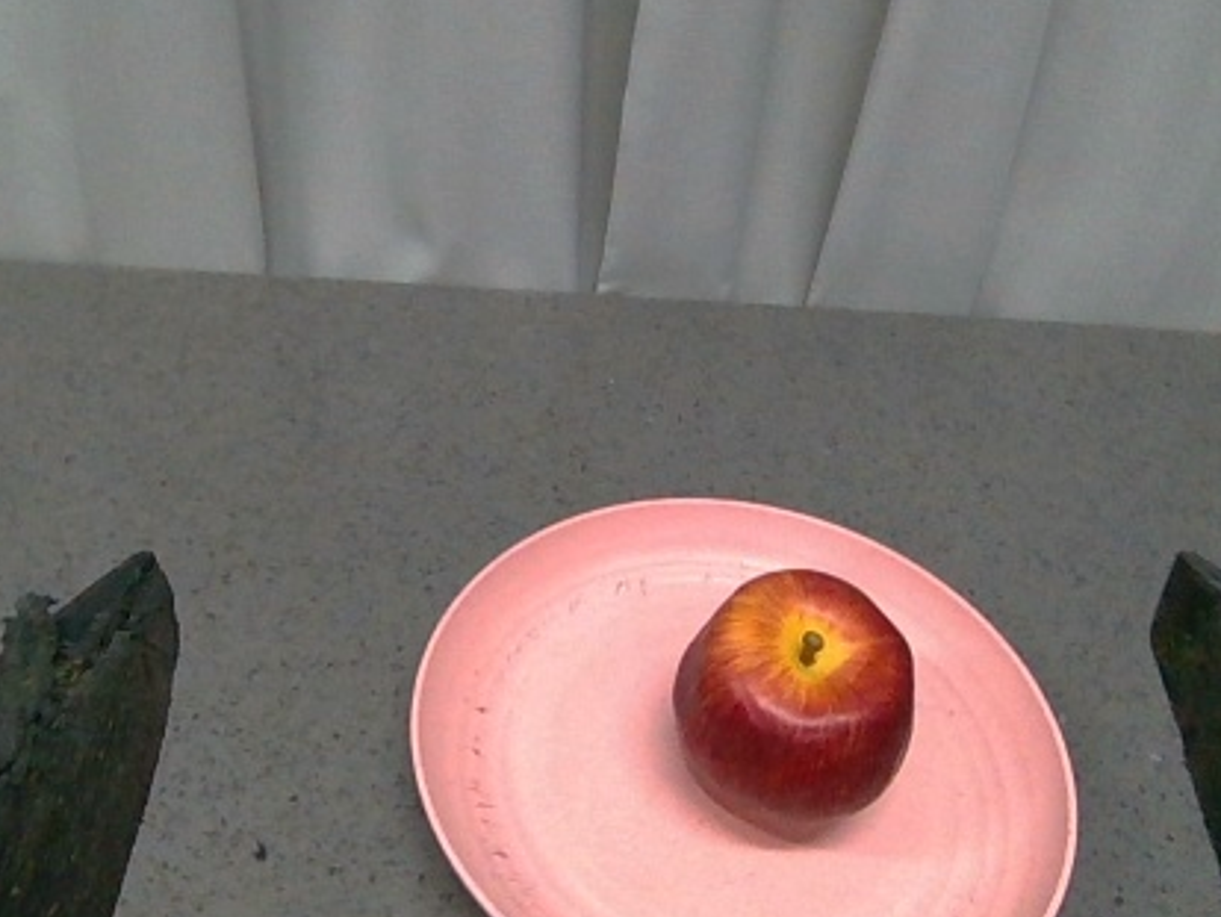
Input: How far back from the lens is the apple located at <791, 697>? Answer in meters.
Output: Roughly 0.364 meters.
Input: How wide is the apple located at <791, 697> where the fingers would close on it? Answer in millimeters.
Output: 79 millimeters wide.
